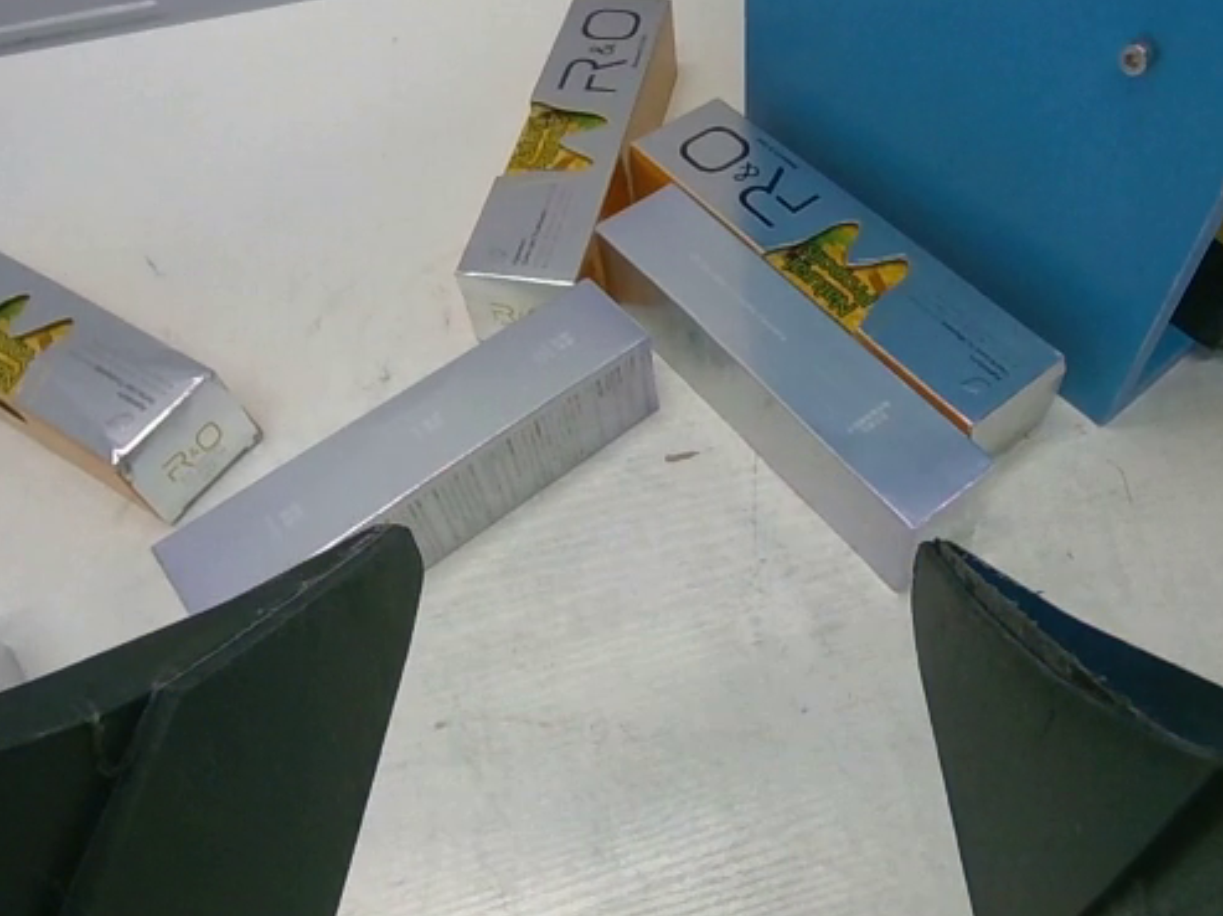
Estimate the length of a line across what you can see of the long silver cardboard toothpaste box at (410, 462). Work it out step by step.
Real size ≈ 5.4 cm
Edges: (378, 409), (461, 545)
Size in pixels = √((461 - 378)² + (545 - 409)²) = 159 px
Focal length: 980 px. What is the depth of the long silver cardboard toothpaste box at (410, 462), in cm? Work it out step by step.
Distance from the camera = focal length × real size / size in pixels = 980 × 5.4 / 159 = 33.3 cm
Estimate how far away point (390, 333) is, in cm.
39.6
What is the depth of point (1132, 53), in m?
0.26
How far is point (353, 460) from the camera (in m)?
0.31
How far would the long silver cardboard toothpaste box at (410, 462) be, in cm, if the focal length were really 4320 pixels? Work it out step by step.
Distance from the camera = focal length × real size / size in pixels = 4320 × 5.4 / 159 = 146.7 cm
